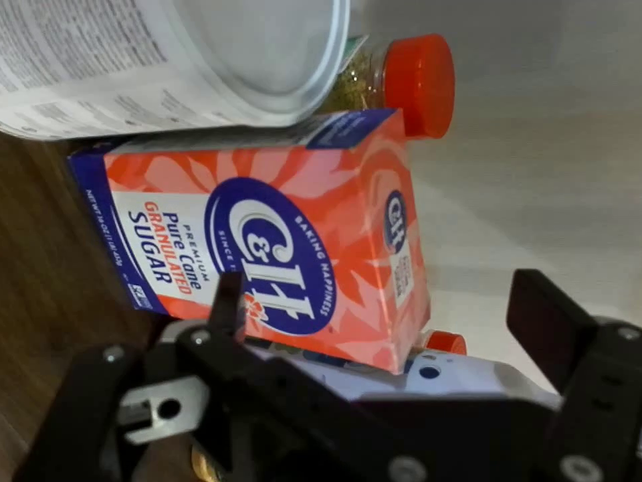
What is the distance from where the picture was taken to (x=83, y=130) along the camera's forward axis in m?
0.196

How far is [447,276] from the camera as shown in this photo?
58.4 cm

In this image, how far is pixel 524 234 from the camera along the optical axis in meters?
0.506

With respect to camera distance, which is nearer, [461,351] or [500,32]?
[461,351]

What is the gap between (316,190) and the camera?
17.0cm

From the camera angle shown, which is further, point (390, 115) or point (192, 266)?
point (192, 266)

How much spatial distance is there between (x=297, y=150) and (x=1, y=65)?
0.108 meters

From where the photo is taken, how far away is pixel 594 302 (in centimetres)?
50.9

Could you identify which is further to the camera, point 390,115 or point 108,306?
point 108,306

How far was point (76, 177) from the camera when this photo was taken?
0.247 m

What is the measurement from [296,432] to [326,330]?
4.97 inches

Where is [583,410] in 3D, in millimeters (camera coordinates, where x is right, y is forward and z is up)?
(45, 87, -29)

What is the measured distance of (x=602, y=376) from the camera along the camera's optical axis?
0.097 meters

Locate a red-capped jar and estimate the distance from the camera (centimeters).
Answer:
(420, 84), 25.3 centimeters

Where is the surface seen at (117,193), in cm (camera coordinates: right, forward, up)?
(-10.0, 23.4, 2.3)

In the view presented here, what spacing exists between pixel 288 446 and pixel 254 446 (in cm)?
1.9

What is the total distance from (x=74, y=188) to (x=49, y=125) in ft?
0.195

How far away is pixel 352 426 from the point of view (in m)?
0.079
